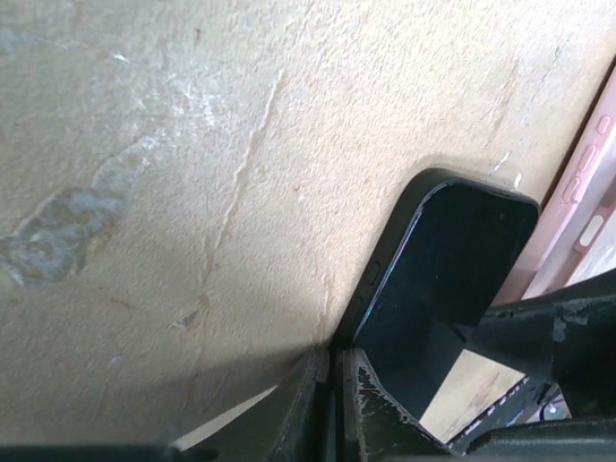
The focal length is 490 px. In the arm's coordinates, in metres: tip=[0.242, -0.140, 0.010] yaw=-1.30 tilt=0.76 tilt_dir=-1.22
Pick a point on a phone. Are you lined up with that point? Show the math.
Phone: at (459, 227)
Where the gripper would land if lowered straight down: (323, 347)
Error right in the picture ≈ 0.044 m
Error up in the picture ≈ 0.030 m
Picture right, in the arm's axes = (cos(yaw), sin(yaw)) = (cos(-1.30), sin(-1.30)) = (0.267, -0.964)
Picture up, in the arm's axes = (-sin(yaw), cos(yaw)) = (0.964, 0.267)
Move = error right × picture right + error up × picture up = 0.044 × (0.267, -0.964) + 0.030 × (0.964, 0.267) = (0.041, -0.034) m
Target = tip + move = (0.242, -0.140) + (0.041, -0.034) = (0.283, -0.174) m
Distance to move = √(0.041² + (-0.034)²) = 0.053 m
Lined up (within 0.02 m)? 0.053 ≥ 0.02, so no
